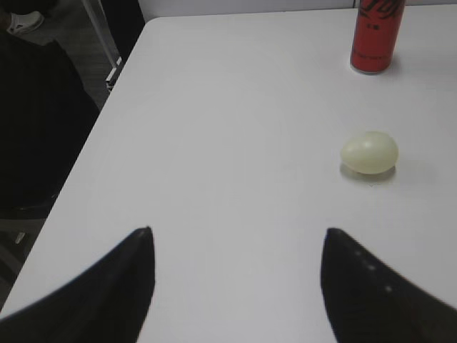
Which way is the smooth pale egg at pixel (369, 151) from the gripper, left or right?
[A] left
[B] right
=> [B]
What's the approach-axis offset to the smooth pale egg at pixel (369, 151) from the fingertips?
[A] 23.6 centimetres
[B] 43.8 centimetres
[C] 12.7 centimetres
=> [A]
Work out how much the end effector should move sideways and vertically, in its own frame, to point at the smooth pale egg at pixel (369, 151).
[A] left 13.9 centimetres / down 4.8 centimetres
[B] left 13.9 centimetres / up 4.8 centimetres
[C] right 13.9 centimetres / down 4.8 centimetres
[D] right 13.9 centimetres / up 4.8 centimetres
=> [C]
